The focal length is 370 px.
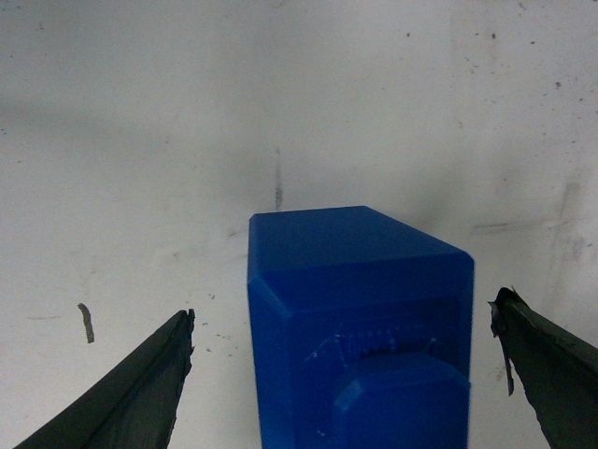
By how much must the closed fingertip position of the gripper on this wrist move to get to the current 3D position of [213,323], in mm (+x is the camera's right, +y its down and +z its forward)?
(-41, 14, 45)

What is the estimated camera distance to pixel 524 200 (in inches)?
6.21

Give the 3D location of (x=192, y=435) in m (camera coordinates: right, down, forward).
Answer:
(-0.044, 0.086, 0.153)

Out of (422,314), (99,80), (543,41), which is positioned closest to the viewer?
(422,314)

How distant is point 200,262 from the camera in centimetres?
14.0

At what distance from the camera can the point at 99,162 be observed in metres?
0.128

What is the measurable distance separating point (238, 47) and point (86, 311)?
0.109 meters

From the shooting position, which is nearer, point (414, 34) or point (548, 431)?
point (548, 431)

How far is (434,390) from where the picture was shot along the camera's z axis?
6.6 cm

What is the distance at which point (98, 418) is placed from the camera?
64mm

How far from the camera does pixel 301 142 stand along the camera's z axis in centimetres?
13.7

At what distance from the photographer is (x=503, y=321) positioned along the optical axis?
10.0cm

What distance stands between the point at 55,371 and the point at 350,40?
0.537ft

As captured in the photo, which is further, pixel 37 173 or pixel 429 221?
pixel 429 221

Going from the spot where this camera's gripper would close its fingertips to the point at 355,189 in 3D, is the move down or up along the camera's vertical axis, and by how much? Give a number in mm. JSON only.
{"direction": "up", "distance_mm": 38}

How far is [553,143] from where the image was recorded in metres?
0.155

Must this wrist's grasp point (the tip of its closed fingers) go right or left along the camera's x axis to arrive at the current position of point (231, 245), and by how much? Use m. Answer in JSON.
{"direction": "left", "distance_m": 0.034}

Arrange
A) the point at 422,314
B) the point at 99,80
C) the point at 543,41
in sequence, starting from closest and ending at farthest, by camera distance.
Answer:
the point at 422,314 → the point at 99,80 → the point at 543,41

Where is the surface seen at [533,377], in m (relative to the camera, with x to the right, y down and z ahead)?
(0.056, 0.035, 0.088)

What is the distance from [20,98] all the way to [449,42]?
0.152 m

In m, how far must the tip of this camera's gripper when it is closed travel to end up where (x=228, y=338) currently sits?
0.063

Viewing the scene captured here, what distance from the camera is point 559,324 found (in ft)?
0.567

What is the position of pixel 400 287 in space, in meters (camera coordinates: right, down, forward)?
(0.021, 0.012, 0.076)

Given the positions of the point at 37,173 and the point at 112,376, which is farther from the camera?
the point at 37,173

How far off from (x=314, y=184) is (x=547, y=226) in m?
0.106

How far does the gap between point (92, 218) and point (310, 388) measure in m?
0.102
